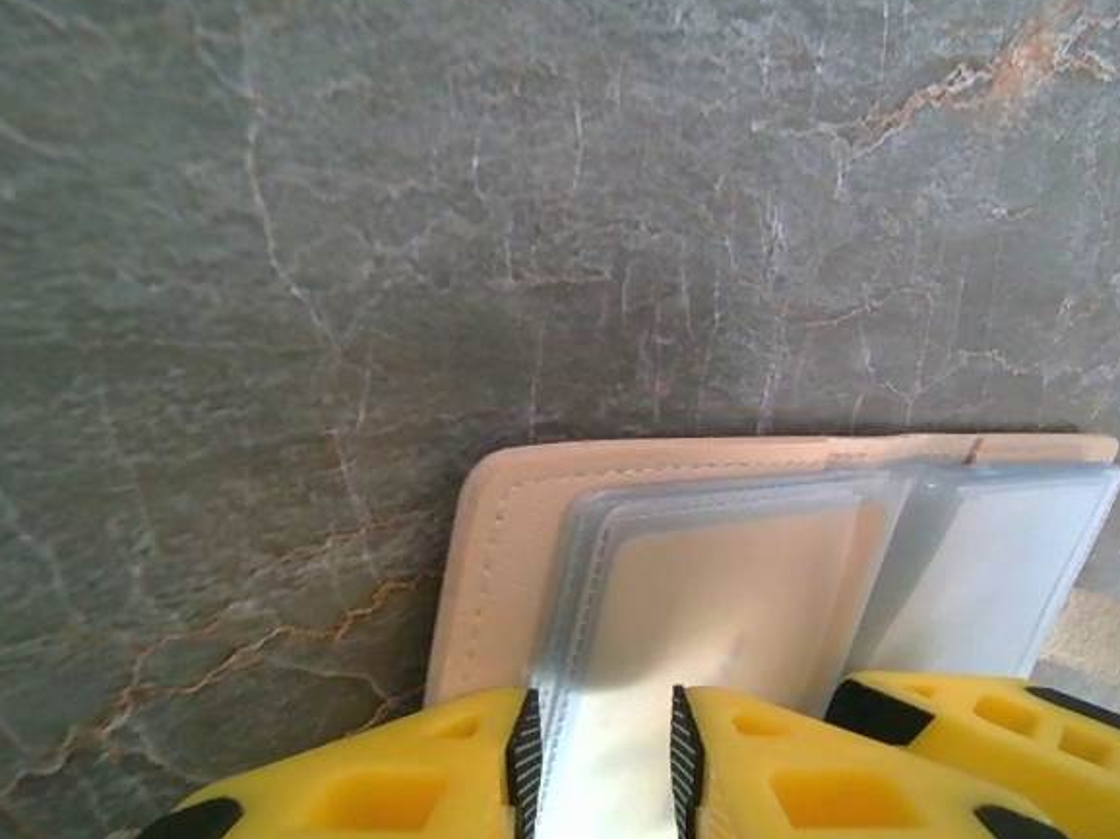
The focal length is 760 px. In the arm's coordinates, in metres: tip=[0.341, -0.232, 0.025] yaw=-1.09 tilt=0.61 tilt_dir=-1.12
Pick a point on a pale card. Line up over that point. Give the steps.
Pale card: at (731, 593)
Going straight down, the gripper lands at: (583, 698)
Error right in the image ≈ 0.025 m
Error up in the image ≈ 0.005 m
Image right, in the arm's axes = (cos(yaw), sin(yaw)) = (cos(-1.09), sin(-1.09)) = (0.462, -0.887)
Image up, in the arm's axes = (-sin(yaw), cos(yaw)) = (0.887, 0.462)
Move = error right × image right + error up × image up = 0.025 × (0.462, -0.887) + 0.005 × (0.887, 0.462) = (0.016, -0.020) m
New position = tip + move = (0.341, -0.232) + (0.016, -0.020) = (0.357, -0.252) m
Distance to move = √(0.016² + (-0.020)²) = 0.026 m
Lined up before moving (within 0.02 m)? 0.026 ≥ 0.02, so no
